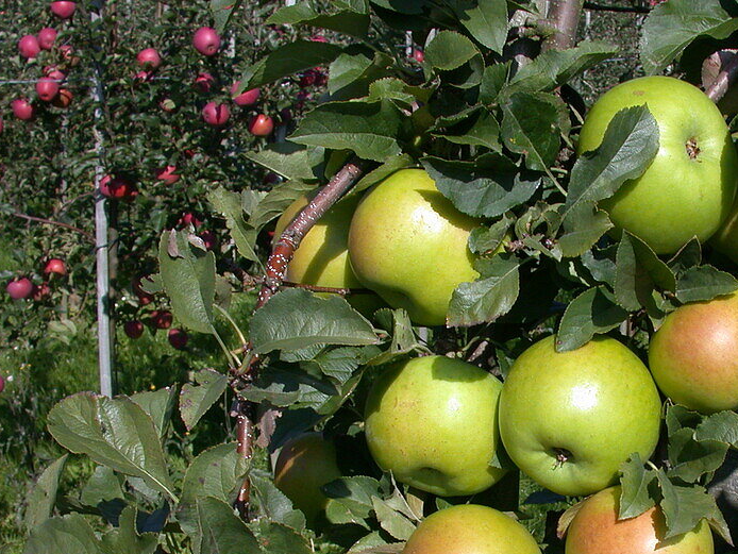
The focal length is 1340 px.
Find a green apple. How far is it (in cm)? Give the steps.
Position in the image: (676, 165)
Edges: (648, 77), (688, 240)
Size in pixels = √((688 - 648)² + (240 - 77)²) = 168 px
Physical size ≈ 8.1 cm
Distance = focal length × physical size / size in pixels = 1340 × 8.1 / 168 = 64.6 cm
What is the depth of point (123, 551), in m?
0.61
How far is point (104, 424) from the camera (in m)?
0.65
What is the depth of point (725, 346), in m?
0.64
